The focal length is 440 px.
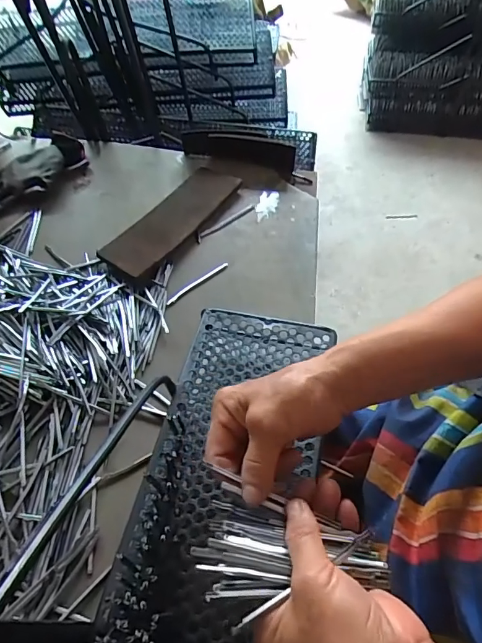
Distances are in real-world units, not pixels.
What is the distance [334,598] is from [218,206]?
532 millimetres

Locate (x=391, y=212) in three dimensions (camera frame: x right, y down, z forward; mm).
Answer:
(495, -358, 1438)

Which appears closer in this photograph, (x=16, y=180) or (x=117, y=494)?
(x=117, y=494)

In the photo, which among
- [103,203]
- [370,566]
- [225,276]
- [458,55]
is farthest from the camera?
[458,55]

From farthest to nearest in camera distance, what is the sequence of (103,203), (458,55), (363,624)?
(458,55) → (103,203) → (363,624)

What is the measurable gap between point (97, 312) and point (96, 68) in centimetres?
64.3

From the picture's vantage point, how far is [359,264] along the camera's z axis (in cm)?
131.1

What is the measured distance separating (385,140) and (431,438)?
1532 millimetres

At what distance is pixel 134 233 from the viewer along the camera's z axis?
0.634 meters

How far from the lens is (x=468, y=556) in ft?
0.986

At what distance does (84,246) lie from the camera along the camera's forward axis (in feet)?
2.087

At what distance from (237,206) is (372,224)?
33.94 inches

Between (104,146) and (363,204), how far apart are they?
963mm

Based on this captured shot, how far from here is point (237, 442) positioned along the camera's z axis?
325 mm

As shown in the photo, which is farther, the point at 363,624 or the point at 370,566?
the point at 370,566

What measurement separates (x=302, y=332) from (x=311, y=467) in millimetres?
139

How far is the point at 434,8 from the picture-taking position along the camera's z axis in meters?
1.584

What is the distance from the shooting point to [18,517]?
0.427 m

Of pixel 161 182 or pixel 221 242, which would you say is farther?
pixel 161 182

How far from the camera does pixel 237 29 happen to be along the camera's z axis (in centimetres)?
90.7

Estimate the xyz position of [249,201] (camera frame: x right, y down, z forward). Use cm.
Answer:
(1.3, -18.9, 68.5)

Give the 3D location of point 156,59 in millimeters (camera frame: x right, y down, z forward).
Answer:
(-173, -540, 894)

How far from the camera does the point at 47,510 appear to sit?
1.426 ft
